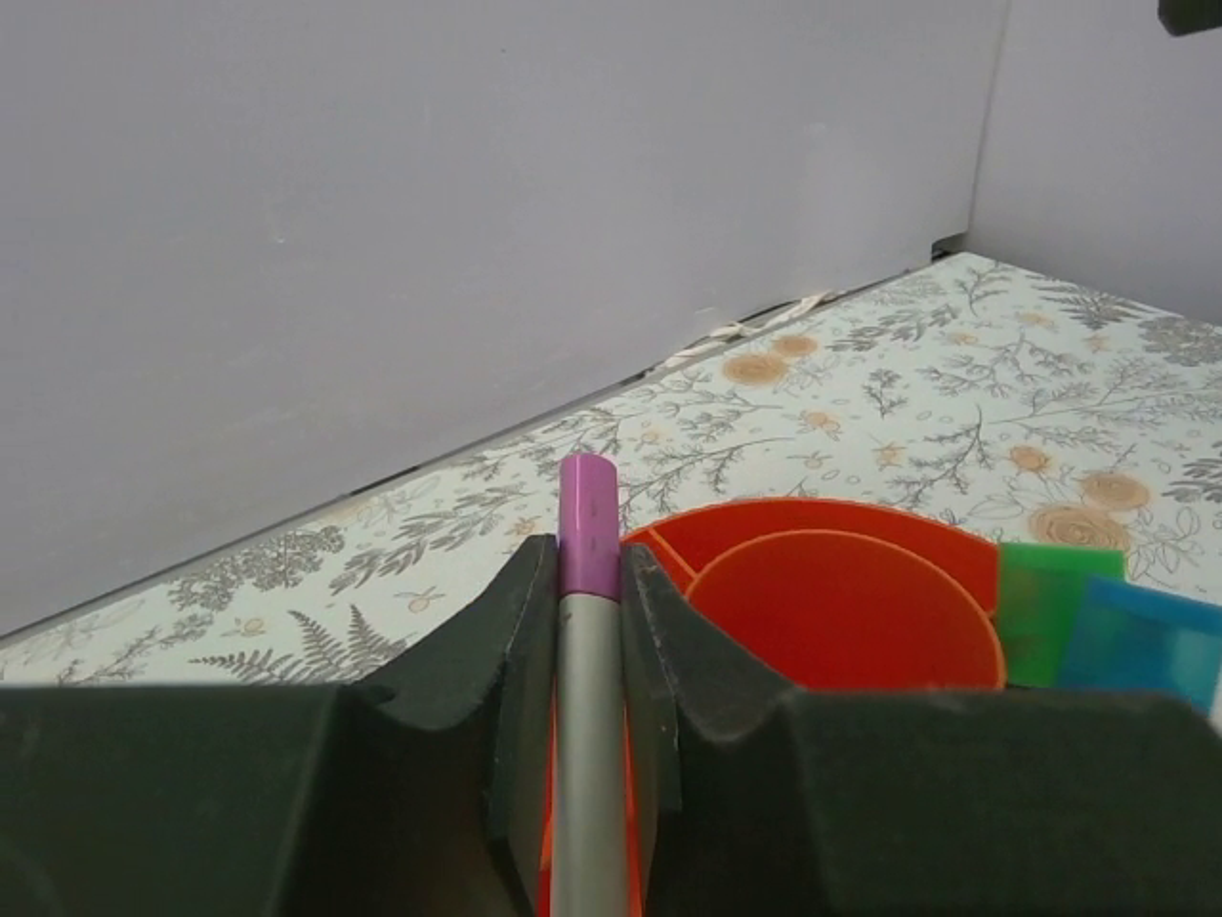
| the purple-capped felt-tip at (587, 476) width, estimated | 1.1 cm |
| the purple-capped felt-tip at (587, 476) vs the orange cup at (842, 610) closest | the purple-capped felt-tip |
